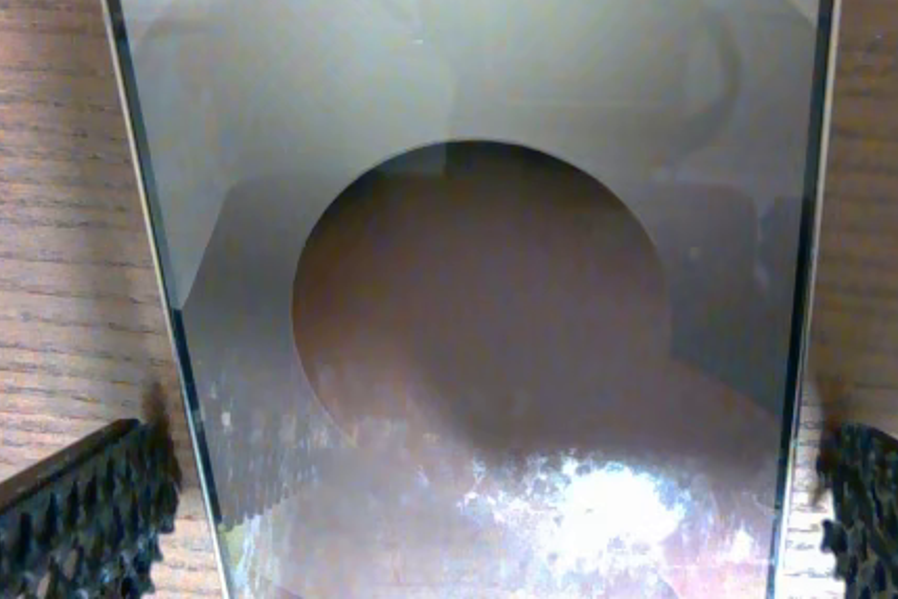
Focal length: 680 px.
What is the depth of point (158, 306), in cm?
9.1
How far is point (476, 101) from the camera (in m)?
0.08
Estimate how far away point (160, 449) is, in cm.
9.6
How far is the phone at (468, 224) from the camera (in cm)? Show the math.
Real span: about 8.6 cm
Edge pixels: (150, 227), (818, 221)
Apparent span = sqrt((818 - 150)^2 + (227 - 221)^2) = 668 px
Depth = focal length * real span / apparent span = 680 * 8.6 / 668 = 8.8 cm
